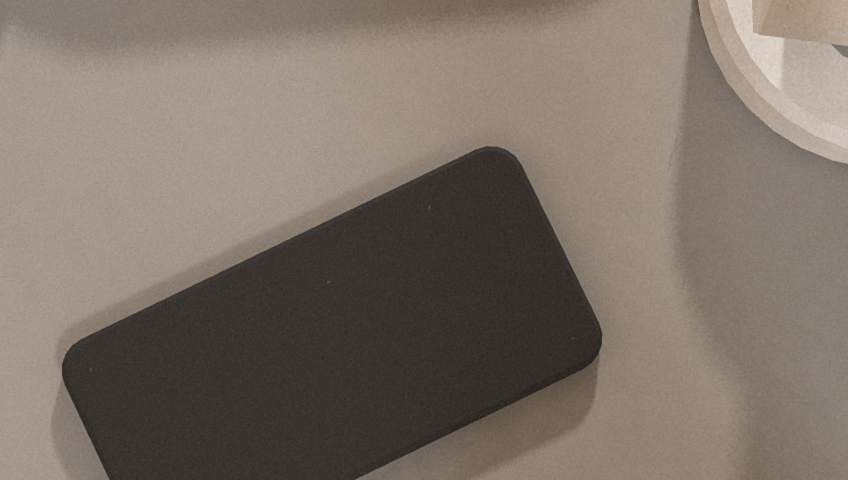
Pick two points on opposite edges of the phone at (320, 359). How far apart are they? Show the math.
True span ≈ 14.6 cm
Edges: (102, 464), (560, 244)
Apparent span = √((560 − 102)² + (464 − 244)²) = 508 px
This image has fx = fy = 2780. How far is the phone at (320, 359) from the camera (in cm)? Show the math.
Depth = focal length × true span / apparent span = 2780 × 14.6 / 508 = 79.9 cm
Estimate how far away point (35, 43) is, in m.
0.819
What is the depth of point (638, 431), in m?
0.807
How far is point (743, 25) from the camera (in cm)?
78.3
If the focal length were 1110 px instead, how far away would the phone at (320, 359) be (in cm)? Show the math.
Depth = focal length × true span / apparent span = 1110 × 14.6 / 508 = 31.9 cm
